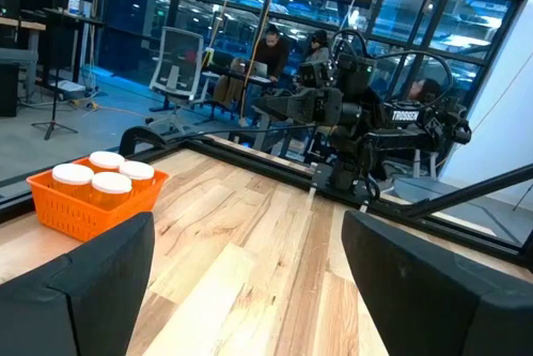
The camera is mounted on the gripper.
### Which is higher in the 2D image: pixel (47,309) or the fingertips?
the fingertips

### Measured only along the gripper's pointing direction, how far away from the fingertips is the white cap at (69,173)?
27.4 centimetres

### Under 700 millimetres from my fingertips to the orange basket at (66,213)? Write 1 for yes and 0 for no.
1

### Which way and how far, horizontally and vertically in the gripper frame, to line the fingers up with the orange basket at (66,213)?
18.3 centimetres to the left; 12.4 centimetres down

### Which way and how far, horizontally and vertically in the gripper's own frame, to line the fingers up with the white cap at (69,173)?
18.4 centimetres to the left; 8.6 centimetres down

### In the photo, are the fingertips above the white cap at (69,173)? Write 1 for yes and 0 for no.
0

